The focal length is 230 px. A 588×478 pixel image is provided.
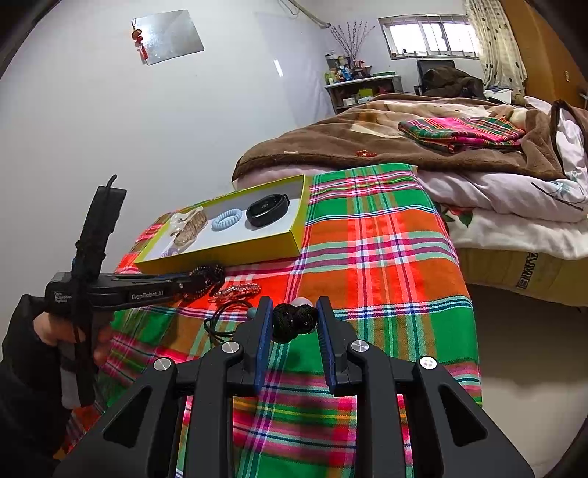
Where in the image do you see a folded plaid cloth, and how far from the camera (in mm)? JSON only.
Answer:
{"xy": [459, 134], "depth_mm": 382}

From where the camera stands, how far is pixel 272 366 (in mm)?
152

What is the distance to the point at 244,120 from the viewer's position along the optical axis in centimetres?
127.1

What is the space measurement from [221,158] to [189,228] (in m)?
1.024

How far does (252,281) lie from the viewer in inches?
9.19

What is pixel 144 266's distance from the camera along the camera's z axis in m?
0.297

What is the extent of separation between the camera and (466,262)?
1.204 feet

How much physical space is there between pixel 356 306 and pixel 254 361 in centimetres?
11.6

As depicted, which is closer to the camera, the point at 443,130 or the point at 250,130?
the point at 443,130

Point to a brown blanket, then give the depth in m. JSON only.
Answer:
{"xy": [331, 147], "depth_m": 0.541}

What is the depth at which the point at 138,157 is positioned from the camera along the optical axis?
83.0 centimetres

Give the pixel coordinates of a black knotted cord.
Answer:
(294,318)

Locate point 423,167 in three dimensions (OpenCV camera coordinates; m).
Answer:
(0.268, -0.163, 0.385)

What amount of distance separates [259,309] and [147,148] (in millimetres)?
1135

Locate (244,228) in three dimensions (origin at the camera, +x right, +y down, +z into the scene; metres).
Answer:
(-0.071, -0.026, 0.325)

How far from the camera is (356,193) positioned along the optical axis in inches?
12.10

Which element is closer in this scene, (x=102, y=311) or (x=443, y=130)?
(x=102, y=311)

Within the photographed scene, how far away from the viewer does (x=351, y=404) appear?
0.112m

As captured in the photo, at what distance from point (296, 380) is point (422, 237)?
0.571 ft

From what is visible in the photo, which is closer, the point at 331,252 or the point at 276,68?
the point at 331,252
